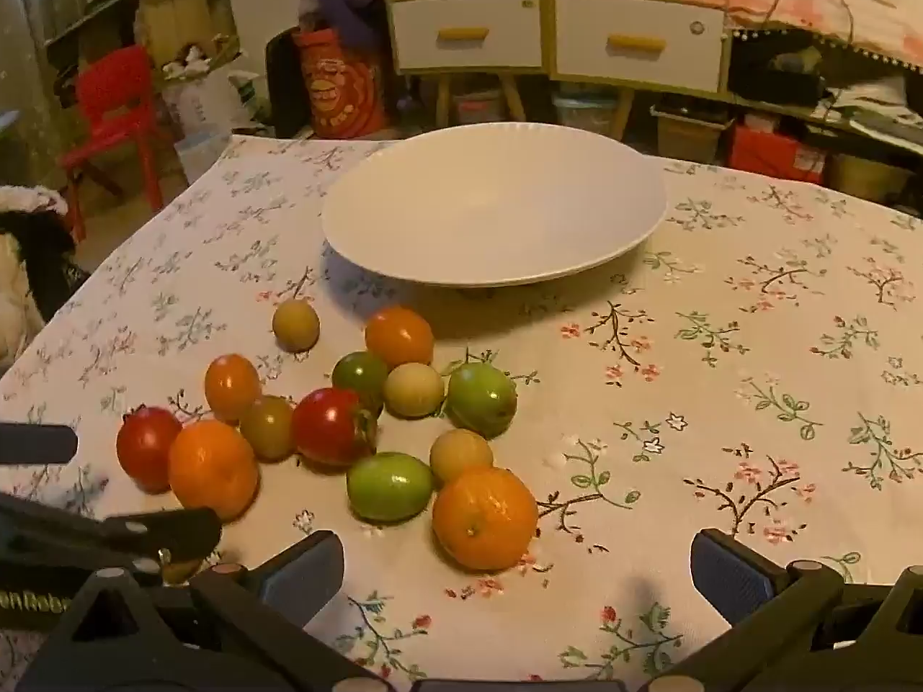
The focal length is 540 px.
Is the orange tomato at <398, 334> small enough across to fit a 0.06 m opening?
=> yes
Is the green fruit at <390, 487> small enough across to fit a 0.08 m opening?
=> yes
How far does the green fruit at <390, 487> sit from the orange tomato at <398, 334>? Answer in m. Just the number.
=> 0.082
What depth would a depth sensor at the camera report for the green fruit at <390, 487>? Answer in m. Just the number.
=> 0.201
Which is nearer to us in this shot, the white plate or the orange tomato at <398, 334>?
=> orange tomato
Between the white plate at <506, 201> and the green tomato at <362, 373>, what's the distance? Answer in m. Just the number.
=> 0.184
